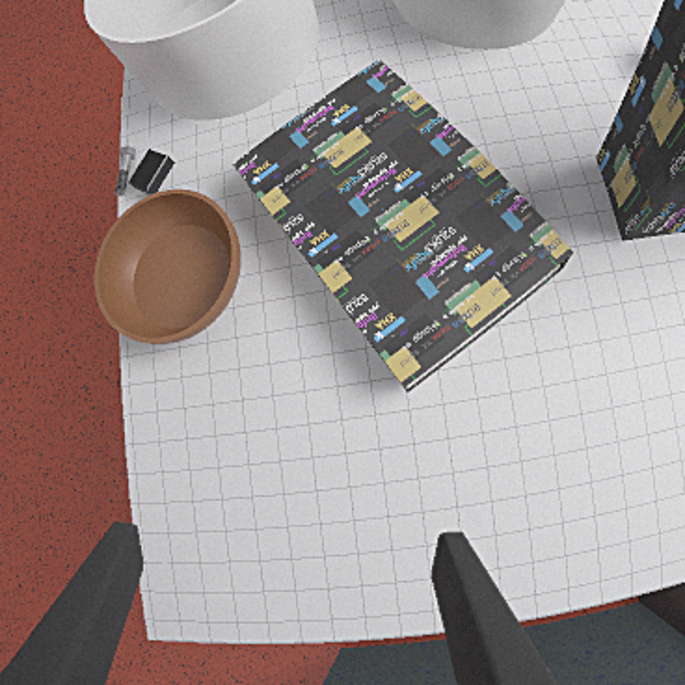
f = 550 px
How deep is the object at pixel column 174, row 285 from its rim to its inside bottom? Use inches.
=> About 1.1 in.
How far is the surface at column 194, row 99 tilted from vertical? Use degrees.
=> About 2 degrees.
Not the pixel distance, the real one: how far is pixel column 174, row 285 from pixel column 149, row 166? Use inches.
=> About 3.8 in.
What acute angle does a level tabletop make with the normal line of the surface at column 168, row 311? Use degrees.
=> About 90 degrees.
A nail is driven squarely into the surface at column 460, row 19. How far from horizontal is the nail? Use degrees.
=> About 10 degrees.
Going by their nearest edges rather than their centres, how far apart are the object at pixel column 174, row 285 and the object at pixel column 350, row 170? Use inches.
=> About 0.9 in.
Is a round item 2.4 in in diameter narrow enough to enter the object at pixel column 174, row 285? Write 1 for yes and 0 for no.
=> 1
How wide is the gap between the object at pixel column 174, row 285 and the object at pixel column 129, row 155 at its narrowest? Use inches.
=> About 1.5 in.
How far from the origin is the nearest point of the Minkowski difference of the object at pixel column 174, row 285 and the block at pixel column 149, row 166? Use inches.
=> About 0.8 in.
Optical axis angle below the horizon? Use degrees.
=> About 76 degrees.
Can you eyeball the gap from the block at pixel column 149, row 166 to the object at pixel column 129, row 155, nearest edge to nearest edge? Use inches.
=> About 0.2 in.
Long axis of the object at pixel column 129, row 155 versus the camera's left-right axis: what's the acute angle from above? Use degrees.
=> About 87 degrees.
